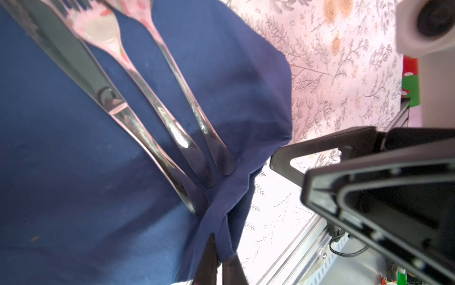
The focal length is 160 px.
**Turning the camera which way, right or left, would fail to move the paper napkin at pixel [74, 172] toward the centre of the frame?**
right

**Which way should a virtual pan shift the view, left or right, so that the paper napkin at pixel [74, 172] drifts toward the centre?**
left

